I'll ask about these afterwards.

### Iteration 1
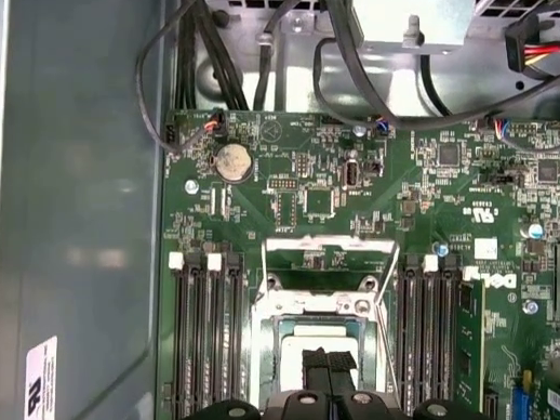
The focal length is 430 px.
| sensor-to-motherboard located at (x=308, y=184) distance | 24.3 cm |
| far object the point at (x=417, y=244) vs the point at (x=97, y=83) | the point at (x=417, y=244) |
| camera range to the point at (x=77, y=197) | 15.6 cm |
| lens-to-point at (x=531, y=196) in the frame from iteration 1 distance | 23.9 cm |

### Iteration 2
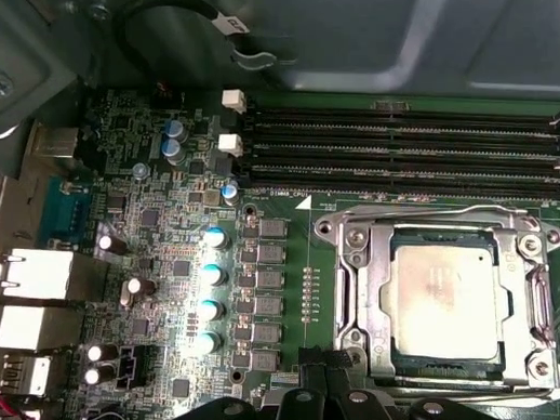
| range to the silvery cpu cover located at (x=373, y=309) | 16.3 cm |
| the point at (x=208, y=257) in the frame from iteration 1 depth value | 22.8 cm |
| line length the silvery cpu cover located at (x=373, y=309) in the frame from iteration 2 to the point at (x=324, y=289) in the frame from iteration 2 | 2.1 cm |
